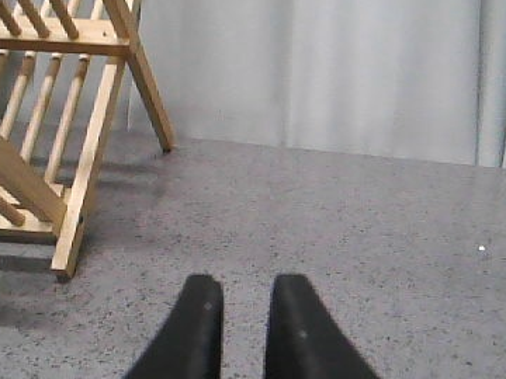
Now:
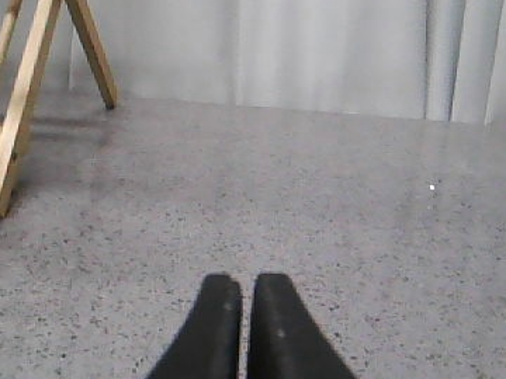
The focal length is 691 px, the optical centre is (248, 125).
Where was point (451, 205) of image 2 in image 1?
[501, 270]
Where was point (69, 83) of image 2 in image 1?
[127, 124]
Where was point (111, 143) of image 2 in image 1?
[168, 193]
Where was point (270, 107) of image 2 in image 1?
[321, 151]
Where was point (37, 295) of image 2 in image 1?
[104, 365]
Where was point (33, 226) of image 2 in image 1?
[98, 288]
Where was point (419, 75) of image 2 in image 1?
[470, 122]
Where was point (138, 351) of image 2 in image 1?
out of view
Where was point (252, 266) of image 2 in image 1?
hidden
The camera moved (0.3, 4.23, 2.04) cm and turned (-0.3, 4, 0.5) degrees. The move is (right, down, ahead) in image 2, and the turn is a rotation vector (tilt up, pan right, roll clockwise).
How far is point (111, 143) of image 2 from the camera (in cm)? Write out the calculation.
Match in image 1: (168, 193)
Lens distortion: small
Without the rotation = (168, 193) rotated by (0.3, -4, -0.5) degrees = (119, 191)
Parallax in y = 191 − 143 = 48 px
Pixels from centre = 191 − 125 = 66 px
Depth = (focal length × move down − pixels from centre × move ahead) ÷ parallax = (691 × 4.23 − 66 × 2.04) ÷ 48 = (2922.93 − 134.64) ÷ 48 = 2788.29 ÷ 48 = 58.1 cm
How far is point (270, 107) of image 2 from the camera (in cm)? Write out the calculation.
Match in image 1: (321, 151)
Lens distortion: small
Without the rotation = (321, 151) rotated by (0.3, -4, -0.5) degrees = (273, 147)
Parallax in y = 147 − 107 = 40 px
Pixels from centre = 147 − 125 = 22 px
Depth = (focal length × move down − pixels from centre × move ahead) ÷ parallax = (691 × 4.23 − 22 × 2.04) ÷ 40 = (2922.93 − 44.88) ÷ 40 = 2878.05 ÷ 40 = 72.0 cm
